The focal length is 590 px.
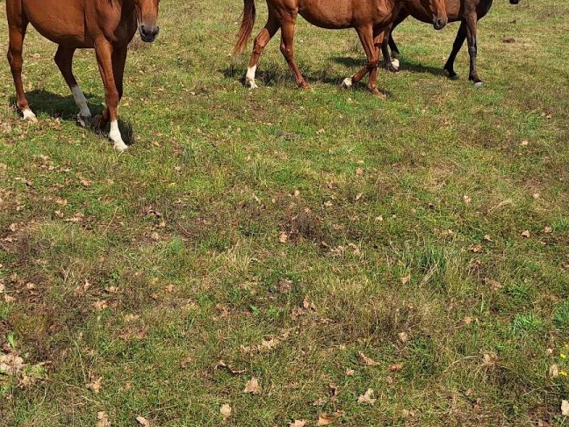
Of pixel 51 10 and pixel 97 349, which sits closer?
pixel 97 349

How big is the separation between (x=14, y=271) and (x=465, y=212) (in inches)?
209

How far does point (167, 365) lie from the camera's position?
192 inches

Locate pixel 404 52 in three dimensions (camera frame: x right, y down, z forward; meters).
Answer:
(3.75, -5.09, 17.91)

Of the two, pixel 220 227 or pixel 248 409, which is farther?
pixel 220 227

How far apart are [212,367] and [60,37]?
6449 millimetres

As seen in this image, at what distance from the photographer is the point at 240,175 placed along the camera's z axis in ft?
27.1

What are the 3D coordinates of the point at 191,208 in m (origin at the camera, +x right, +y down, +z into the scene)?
(-1.17, -0.09, 7.40)

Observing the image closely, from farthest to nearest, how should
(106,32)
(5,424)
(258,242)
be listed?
(106,32), (258,242), (5,424)

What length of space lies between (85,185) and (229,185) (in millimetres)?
1908

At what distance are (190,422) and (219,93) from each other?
8632 millimetres

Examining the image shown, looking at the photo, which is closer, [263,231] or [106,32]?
[263,231]

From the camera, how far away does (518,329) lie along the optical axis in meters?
5.45

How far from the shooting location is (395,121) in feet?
35.4

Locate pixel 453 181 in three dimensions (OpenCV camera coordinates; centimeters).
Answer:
(242, -49, 837)

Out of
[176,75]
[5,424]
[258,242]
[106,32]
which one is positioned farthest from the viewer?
[176,75]

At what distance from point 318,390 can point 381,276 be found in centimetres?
177

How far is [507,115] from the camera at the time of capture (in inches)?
456

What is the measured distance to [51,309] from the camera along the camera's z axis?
537 centimetres

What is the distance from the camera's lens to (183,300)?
5682mm

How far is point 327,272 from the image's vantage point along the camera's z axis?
20.2ft

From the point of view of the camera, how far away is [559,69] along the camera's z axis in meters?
15.7

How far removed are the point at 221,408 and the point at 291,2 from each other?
977cm
